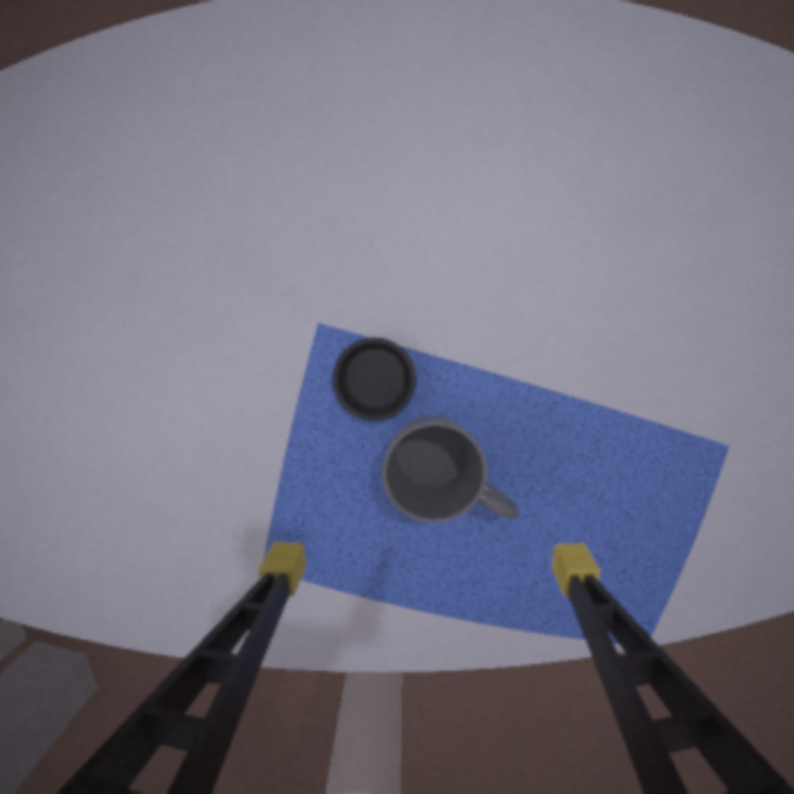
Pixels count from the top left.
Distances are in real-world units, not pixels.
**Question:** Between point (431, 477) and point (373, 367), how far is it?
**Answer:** approximately 3.9 in

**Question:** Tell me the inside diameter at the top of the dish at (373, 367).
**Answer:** approximately 2.2 in

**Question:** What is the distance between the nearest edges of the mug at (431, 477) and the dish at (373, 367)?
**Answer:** approximately 0.4 in

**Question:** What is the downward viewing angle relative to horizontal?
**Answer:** approximately 83°

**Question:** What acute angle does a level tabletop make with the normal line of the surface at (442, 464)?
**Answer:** approximately 90°

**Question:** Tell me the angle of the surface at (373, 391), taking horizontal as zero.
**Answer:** approximately 0°

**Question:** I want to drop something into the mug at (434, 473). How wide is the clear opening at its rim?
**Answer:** approximately 2.6 in

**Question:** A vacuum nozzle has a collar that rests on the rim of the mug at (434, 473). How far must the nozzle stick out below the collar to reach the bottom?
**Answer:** approximately 2.4 in

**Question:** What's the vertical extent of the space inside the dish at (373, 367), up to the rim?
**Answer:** approximately 0.4 in

